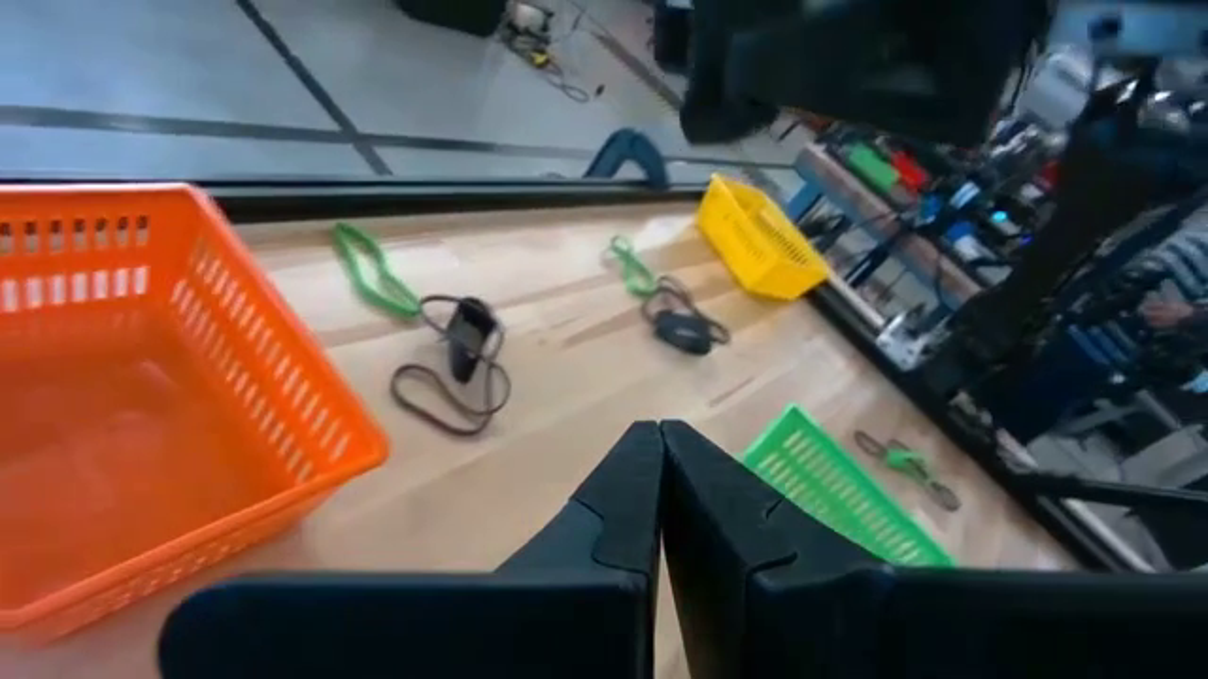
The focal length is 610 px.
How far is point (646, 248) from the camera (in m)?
0.609
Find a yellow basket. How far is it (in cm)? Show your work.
Pixel: (778, 266)
Opposite edges: (709, 187), (801, 295)
Size in the image = sqrt((801 - 709)^2 + (295 - 187)^2) = 142 px
Real size ≈ 16.3 cm
Distance = focal length * real size / size in the image = 610 * 16.3 / 142 = 70.0 cm
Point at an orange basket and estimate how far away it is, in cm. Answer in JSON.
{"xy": [191, 427], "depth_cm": 24.3}
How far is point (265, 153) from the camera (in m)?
1.801
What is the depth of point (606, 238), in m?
0.574
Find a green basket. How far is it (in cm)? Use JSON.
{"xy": [795, 459], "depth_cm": 42.5}
